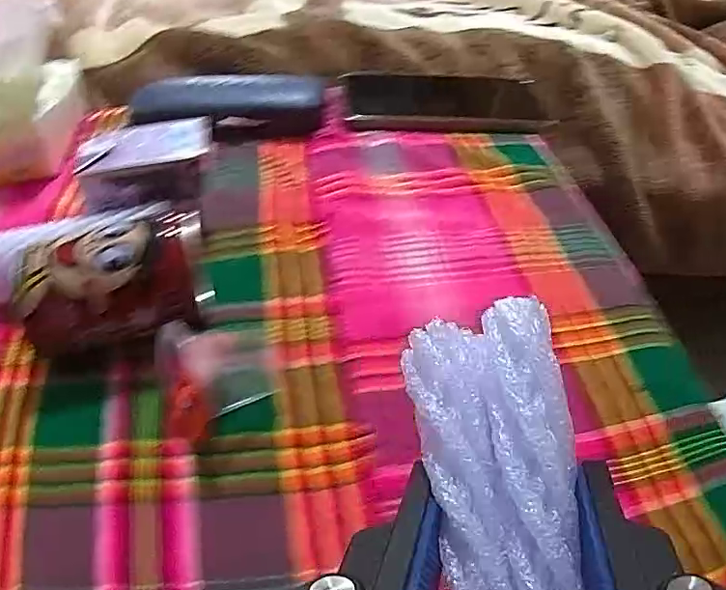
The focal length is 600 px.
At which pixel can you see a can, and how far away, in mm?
(112,280), 230 mm

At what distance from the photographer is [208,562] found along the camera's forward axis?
0.187m

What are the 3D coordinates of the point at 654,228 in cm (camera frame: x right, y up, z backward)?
(34.0, 8.3, -64.1)

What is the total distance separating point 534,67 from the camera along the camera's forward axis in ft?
2.074

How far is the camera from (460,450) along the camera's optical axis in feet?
0.373

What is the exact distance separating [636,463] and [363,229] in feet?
0.602

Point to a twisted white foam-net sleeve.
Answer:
(522, 575)

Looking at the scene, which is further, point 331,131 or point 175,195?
point 331,131

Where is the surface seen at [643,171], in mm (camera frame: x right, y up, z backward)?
(319, 149, -626)

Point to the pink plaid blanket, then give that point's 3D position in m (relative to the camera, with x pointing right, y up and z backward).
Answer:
(39,468), at (-0.137, -0.066, -0.211)

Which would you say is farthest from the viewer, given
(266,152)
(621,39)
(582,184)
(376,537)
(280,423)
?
(621,39)

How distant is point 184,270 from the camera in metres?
0.238

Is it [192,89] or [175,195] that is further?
[192,89]

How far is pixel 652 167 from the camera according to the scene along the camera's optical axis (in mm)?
628

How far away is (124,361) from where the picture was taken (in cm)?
25.2

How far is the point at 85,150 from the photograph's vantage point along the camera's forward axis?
286mm

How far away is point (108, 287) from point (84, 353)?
4.7 centimetres

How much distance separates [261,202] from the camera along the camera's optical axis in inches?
13.33

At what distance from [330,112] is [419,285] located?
0.191 metres

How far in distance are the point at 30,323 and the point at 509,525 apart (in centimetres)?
20.9
